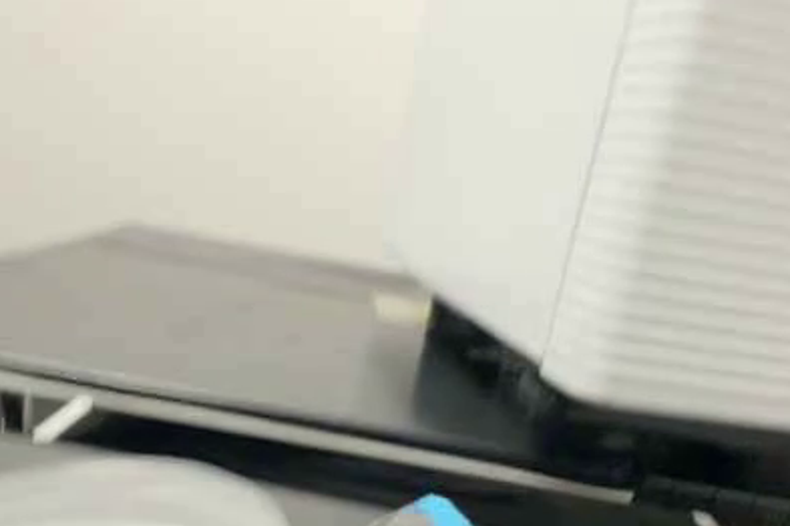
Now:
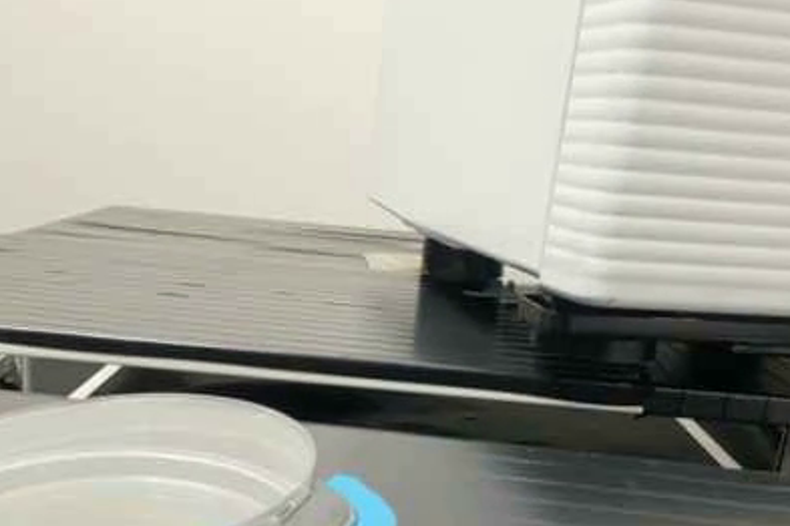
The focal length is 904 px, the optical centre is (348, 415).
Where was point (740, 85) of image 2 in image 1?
[746, 210]
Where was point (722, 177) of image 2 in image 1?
[723, 294]
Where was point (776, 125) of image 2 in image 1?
[779, 249]
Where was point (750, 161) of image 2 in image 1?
[751, 281]
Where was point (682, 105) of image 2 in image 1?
[689, 224]
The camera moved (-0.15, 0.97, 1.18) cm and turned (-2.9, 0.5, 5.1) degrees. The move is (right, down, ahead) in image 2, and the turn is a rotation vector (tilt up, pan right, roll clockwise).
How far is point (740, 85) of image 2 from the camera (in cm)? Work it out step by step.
Match in image 1: (746, 210)
Lens distortion: small
Without the rotation = (746, 210) rotated by (2.9, -0.5, -5.1) degrees = (720, 127)
Parallax in y = 127 - 85 = 42 px
Pixels from centre = 127 - 415 = -288 px
Depth = (focal length · move down - pixels from centre · move ahead) / parallax = (904 · 0.97 - (-288) · 1.18) / 42 = (876.88 - (-339.84)) / 42 = 1216.72 / 42 = 29.0 cm
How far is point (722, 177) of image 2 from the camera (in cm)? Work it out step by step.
Match in image 1: (723, 294)
Lens distortion: small
Without the rotation = (723, 294) rotated by (2.9, -0.5, -5.1) degrees = (703, 215)
Parallax in y = 215 - 177 = 38 px
Pixels from centre = 215 - 415 = -200 px
Depth = (focal length · move down - pixels from centre · move ahead) / parallax = (904 · 0.97 - (-200) · 1.18) / 38 = (876.88 - (-236)) / 38 = 1112.88 / 38 = 29.3 cm
